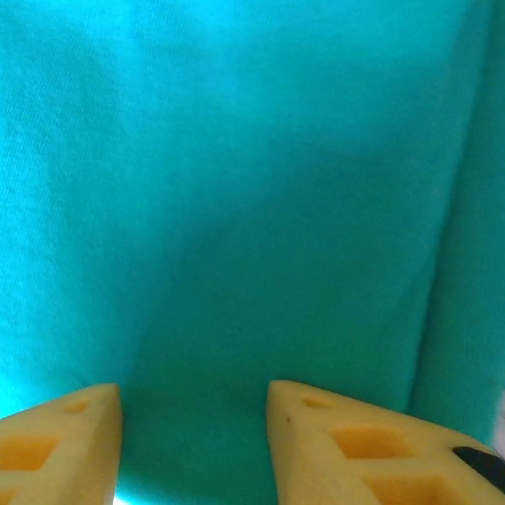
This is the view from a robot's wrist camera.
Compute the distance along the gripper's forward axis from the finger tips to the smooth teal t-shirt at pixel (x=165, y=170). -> Around 3.7 centimetres
